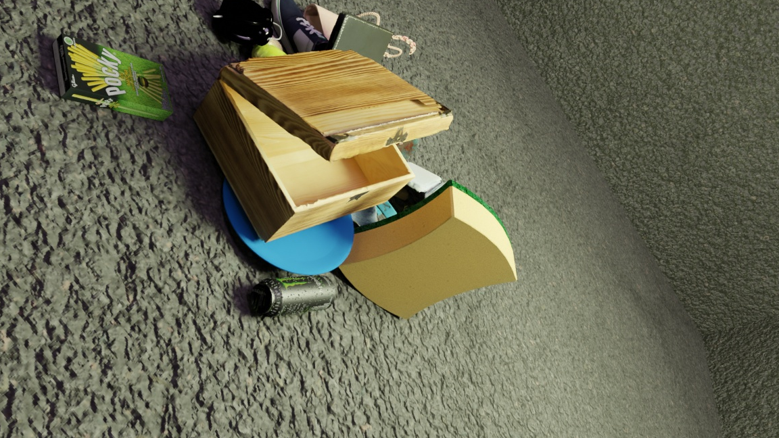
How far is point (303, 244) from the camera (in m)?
0.94
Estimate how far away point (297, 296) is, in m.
0.86
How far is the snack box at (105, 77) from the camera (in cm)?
81.7
